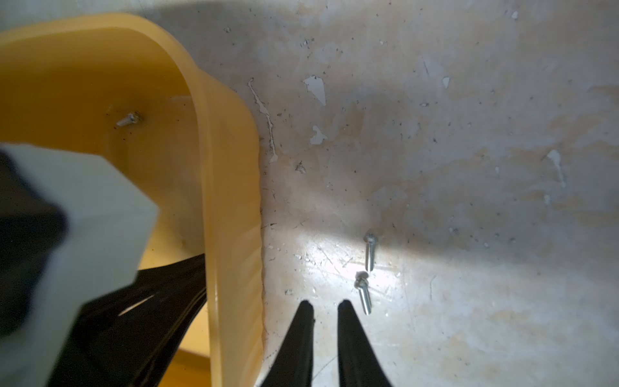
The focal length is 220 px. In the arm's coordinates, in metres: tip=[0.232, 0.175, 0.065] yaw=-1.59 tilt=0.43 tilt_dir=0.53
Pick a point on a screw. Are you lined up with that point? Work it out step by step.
Screw: at (370, 239)
Where the gripper would land: (333, 260)
Error right in the image ≈ 0.024 m
Error up in the image ≈ 0.015 m
Image right, in the arm's axes = (cos(yaw), sin(yaw)) = (cos(-1.59), sin(-1.59)) = (-0.019, -1.000)
Image up, in the arm's axes = (-sin(yaw), cos(yaw)) = (1.000, -0.019)
Move = error right × image right + error up × image up = 0.024 × (-0.019, -1.000) + 0.015 × (1.000, -0.019) = (0.015, -0.024) m
Goal = tip + move = (0.232, 0.175) + (0.015, -0.024) = (0.247, 0.151) m
Length of the move = √(0.015² + (-0.024)²) = 0.028 m
Lined up (within 0.02 m)? 0.028 ≥ 0.02, so no
